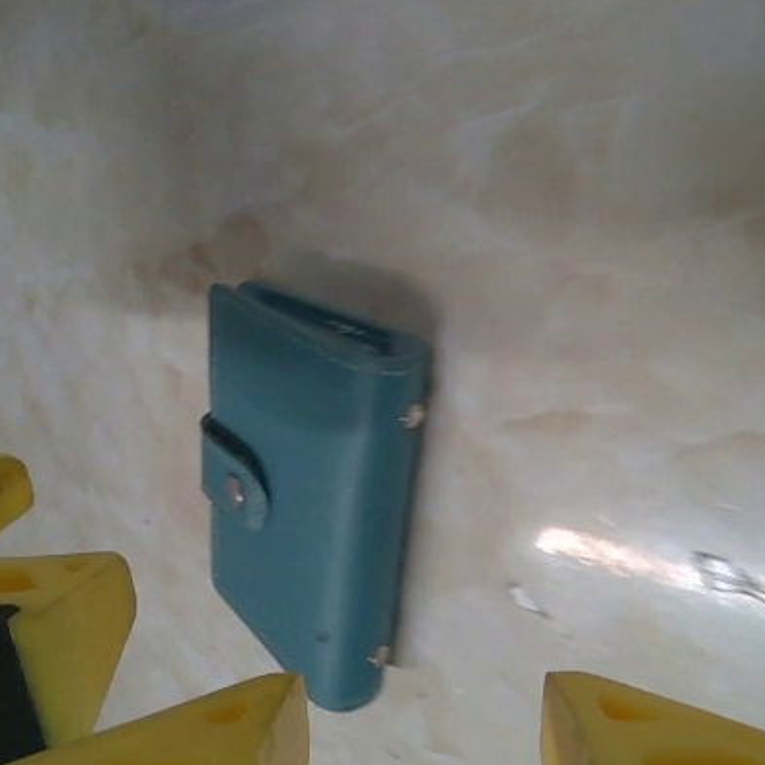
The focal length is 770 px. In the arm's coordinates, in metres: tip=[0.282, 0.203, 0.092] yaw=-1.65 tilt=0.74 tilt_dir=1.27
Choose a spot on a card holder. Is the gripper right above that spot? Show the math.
Card holder: at (310, 429)
Where the gripper would land: (698, 504)
Offset right in the picture ≈ -0.088 m
Offset up in the picture ≈ 0.004 m
Picture right, in the arm's axes = (cos(yaw), sin(yaw)) = (cos(-1.65), sin(-1.65)) = (-0.079, -0.997)
Picture up, in the arm's axes = (-sin(yaw), cos(yaw)) = (0.997, -0.079)
Move = offset right × picture right + offset up × picture up = -0.088 × (-0.079, -0.997) + 0.004 × (0.997, -0.079) = (0.011, 0.087) m
Goal = tip + move = (0.282, 0.203) + (0.011, 0.087) = (0.293, 0.290) m
Length of the move = √(0.011² + 0.087²) = 0.088 m
Lined up (within 0.02 m)? 0.088 ≥ 0.02, so no
